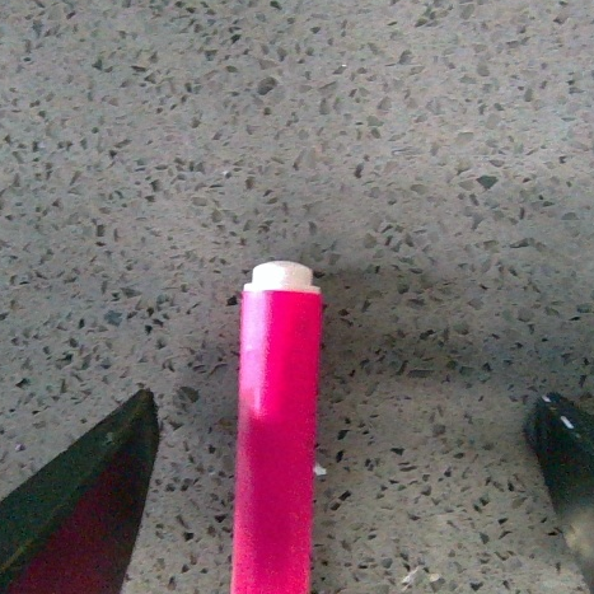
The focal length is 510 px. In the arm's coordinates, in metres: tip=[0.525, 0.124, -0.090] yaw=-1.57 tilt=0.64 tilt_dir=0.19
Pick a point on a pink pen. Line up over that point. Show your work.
Pink pen: pixel (276, 428)
Where the gripper would land: (336, 405)
Error right in the picture ≈ -0.011 m
Error up in the picture ≈ -0.003 m
Picture right, in the arm's axes = (cos(yaw), sin(yaw)) = (cos(-1.57), sin(-1.57)) = (0.001, -1.000)
Picture up, in the arm's axes = (-sin(yaw), cos(yaw)) = (1.000, 0.001)
Move = error right × picture right + error up × picture up = -0.011 × (0.001, -1.000) + (-0.003) × (1.000, 0.001) = (-0.003, 0.011) m
Target = tip + move = (0.525, 0.124) + (-0.003, 0.011) = (0.522, 0.135) m
Distance to move = √((-0.003)² + 0.011²) = 0.011 m
Lined up already (within 0.02 m)? 0.011 < 0.02, so yes
